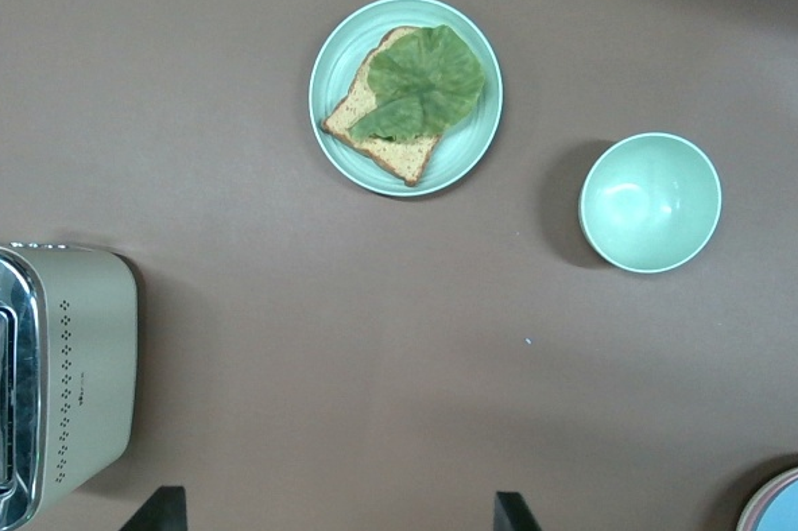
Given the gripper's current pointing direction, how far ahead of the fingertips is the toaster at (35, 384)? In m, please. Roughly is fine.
0.27
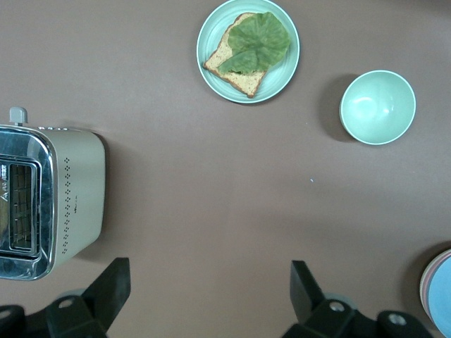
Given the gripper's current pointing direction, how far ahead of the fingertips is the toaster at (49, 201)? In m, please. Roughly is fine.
0.26
